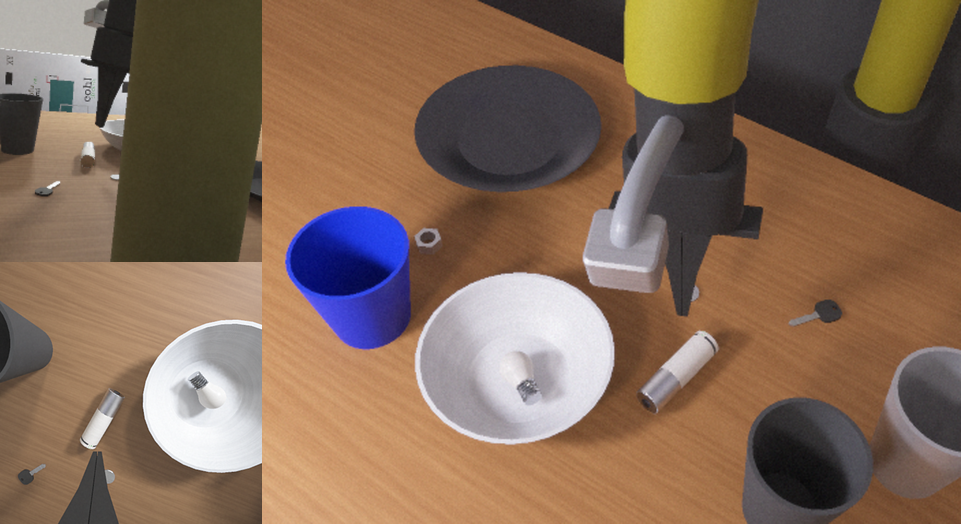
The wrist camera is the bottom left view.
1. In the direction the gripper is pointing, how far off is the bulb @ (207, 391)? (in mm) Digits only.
28
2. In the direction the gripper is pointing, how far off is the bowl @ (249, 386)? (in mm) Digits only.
40
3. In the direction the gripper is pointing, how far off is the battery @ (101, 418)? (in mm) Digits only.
41
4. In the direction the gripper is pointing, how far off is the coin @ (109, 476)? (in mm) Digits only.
52
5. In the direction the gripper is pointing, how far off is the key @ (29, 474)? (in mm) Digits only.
64
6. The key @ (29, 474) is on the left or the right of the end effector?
left
